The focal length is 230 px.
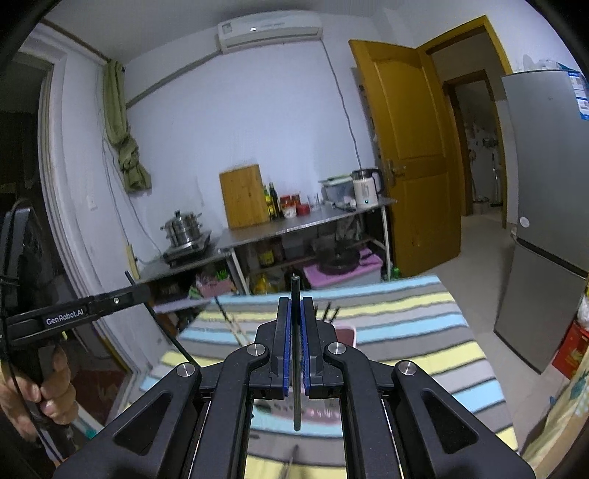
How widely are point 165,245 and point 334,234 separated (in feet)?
4.473

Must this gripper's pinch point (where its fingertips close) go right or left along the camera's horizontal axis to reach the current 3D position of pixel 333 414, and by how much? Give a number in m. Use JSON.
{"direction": "right", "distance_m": 0.058}

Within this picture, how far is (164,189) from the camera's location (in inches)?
60.73

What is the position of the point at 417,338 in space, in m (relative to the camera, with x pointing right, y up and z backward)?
(0.250, -0.183, -0.380)

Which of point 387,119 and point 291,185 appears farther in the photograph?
point 291,185

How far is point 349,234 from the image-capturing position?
1725mm

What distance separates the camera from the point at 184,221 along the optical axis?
1.347 meters

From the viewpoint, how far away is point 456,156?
1471 mm

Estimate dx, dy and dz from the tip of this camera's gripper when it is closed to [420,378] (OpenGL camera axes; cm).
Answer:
(3.9, -0.5, 7.5)

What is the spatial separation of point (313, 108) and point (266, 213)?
915 mm

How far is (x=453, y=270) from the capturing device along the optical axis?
1.624 metres

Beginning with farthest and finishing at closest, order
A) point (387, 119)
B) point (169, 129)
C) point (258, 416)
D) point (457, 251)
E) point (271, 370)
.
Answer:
point (457, 251)
point (169, 129)
point (387, 119)
point (258, 416)
point (271, 370)

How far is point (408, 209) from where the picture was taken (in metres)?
1.526

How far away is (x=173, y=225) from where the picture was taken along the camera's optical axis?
1329 millimetres

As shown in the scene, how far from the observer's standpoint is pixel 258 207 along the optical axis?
1633 millimetres

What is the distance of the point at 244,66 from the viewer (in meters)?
1.342

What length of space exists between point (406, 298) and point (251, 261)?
1283mm

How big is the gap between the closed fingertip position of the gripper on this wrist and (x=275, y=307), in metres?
0.542

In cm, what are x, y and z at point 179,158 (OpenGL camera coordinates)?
(-87.8, 68.6, -150.4)

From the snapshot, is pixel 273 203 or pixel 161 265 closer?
pixel 161 265

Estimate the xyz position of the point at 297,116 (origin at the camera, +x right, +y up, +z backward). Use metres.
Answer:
(0.031, 1.006, -1.543)

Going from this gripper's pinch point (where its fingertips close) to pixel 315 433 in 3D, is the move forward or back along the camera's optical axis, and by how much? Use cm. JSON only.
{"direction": "forward", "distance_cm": 13.3}

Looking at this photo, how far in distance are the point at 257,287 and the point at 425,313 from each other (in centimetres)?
137.9

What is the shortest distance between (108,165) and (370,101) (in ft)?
6.262

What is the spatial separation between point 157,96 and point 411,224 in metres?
2.290

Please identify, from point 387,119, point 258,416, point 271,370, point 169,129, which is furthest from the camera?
point 169,129

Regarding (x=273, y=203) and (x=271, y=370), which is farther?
(x=273, y=203)
